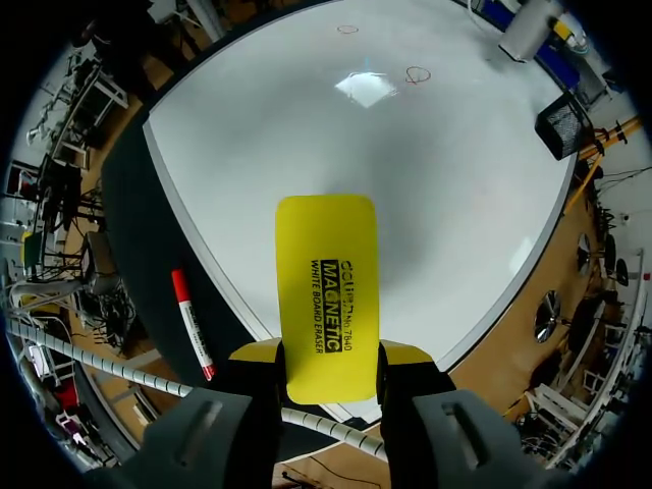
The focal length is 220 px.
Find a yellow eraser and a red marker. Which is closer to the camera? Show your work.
Yellow eraser: at (327, 243), depth ≈ 9.4 cm
Red marker: at (205, 359), depth ≈ 19.1 cm
Depths: 9.4 < 19.1
Answer: yellow eraser
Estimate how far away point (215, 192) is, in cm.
20.4
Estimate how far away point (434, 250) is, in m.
0.188
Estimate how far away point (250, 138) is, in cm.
20.5
